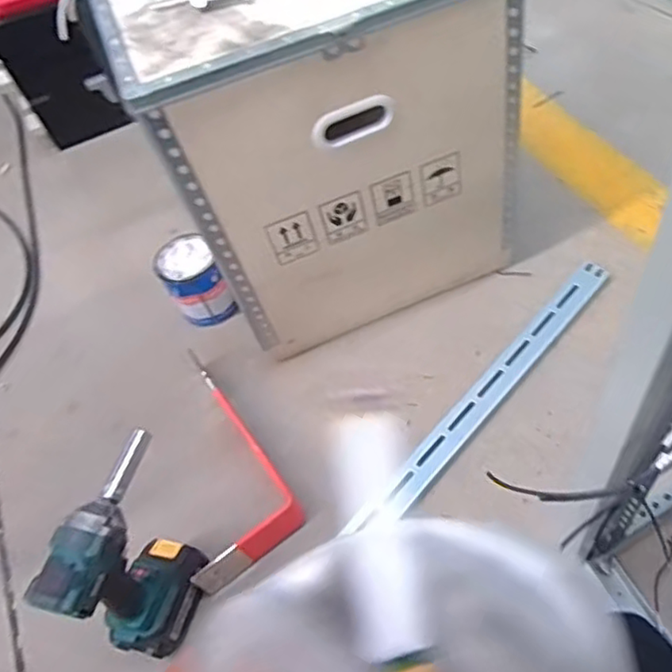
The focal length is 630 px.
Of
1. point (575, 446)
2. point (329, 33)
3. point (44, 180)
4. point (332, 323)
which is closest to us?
point (329, 33)

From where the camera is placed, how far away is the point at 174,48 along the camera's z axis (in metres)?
0.677

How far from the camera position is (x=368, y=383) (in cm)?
102.6

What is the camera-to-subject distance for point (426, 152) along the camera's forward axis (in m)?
0.814

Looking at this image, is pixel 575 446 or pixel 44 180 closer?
pixel 575 446

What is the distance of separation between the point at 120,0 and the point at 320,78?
0.858 ft

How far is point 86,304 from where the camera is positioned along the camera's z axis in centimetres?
119.9

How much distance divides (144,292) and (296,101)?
0.585m

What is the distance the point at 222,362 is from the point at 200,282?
0.140 meters

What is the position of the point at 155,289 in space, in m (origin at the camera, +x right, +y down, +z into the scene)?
(-0.307, -0.088, 1.166)

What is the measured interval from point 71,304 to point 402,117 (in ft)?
2.416

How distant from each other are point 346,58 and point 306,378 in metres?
0.541

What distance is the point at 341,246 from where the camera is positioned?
89.5cm

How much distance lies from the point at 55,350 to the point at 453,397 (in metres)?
0.689

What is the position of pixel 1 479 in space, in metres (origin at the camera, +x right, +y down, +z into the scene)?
(-0.492, 0.210, 1.059)

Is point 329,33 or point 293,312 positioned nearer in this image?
point 329,33

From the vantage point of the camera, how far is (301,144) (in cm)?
74.1

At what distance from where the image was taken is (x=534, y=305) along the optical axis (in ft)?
3.373

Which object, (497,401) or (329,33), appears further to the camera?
(497,401)

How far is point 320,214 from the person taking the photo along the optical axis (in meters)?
0.836

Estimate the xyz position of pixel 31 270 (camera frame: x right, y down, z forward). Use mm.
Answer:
(-545, -126, 1242)

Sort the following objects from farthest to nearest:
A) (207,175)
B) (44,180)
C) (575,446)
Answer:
1. (44,180)
2. (575,446)
3. (207,175)

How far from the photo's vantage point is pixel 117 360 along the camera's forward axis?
3.727 feet
